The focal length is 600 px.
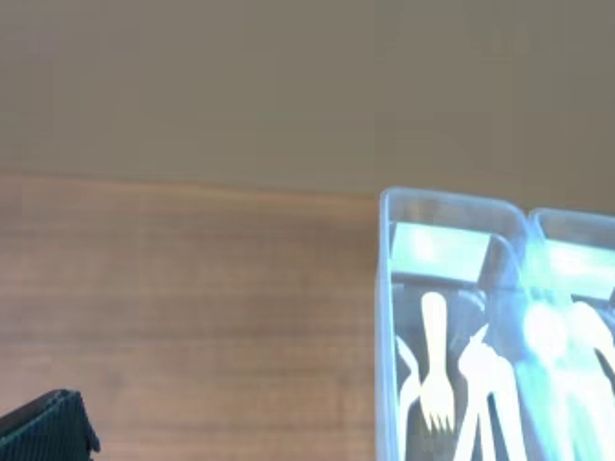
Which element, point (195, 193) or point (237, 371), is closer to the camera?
point (237, 371)

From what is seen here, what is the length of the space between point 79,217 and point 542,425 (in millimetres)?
474

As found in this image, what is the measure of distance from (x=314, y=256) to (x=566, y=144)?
13.16 inches

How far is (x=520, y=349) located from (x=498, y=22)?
33.1cm

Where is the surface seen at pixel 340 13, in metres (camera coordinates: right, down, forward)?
(0.034, -0.217, 0.588)

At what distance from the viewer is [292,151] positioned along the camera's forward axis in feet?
2.223

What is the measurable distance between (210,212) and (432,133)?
262 mm

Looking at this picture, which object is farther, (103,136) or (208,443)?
(103,136)

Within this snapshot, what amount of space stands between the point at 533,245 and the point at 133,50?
0.429m

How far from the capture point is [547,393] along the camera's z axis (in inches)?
18.41

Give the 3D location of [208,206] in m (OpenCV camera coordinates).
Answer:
(-0.106, -0.026, 0.665)

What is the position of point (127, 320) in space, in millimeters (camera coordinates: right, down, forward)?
(-145, 73, 508)

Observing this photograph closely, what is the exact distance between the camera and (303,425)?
434mm

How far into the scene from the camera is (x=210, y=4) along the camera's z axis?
0.583 meters

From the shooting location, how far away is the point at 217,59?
2.018 feet

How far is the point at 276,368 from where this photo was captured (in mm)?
478

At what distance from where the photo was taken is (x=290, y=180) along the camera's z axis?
2.296 feet

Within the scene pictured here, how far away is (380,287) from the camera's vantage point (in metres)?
0.450

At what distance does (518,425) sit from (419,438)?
0.265ft

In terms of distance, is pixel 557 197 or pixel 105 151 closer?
pixel 105 151

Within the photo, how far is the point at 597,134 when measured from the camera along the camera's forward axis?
2.203ft

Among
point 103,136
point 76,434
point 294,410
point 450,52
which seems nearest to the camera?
point 76,434

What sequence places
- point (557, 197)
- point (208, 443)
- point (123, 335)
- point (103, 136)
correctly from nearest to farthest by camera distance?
point (208, 443)
point (123, 335)
point (103, 136)
point (557, 197)
